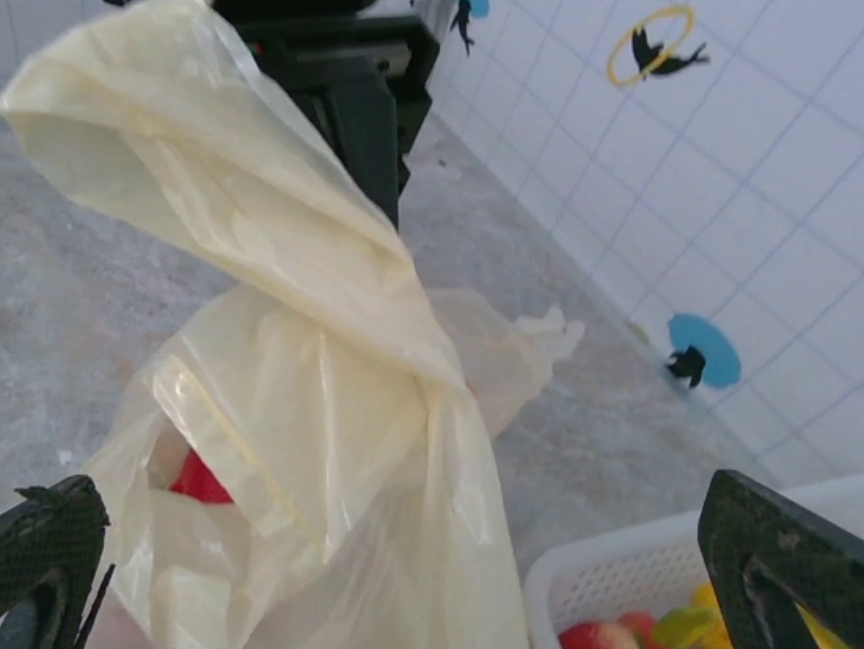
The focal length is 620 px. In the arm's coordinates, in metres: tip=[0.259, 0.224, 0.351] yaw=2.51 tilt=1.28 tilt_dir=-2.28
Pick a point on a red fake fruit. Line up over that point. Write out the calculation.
Red fake fruit: at (640, 623)
Where the gripper would land: below the image
Gap right in the image ≈ 0.231 m
Gap up in the image ≈ 0.089 m
Image right, in the arm's axes = (cos(yaw), sin(yaw)) = (cos(2.51), sin(2.51)) = (-0.807, 0.590)
Image up, in the arm's axes = (-sin(yaw), cos(yaw)) = (-0.590, -0.807)
Move = gap right · image right + gap up · image up = 0.231 · (-0.807, 0.590) + 0.089 · (-0.590, -0.807) = (-0.239, 0.064) m
New position = tip + move = (0.259, 0.224) + (-0.239, 0.064) = (0.020, 0.288) m
Length of the move = √((-0.239)² + 0.064²) = 0.247 m
Already lined up (within 0.02 m)? 0.247 ≥ 0.02, so no
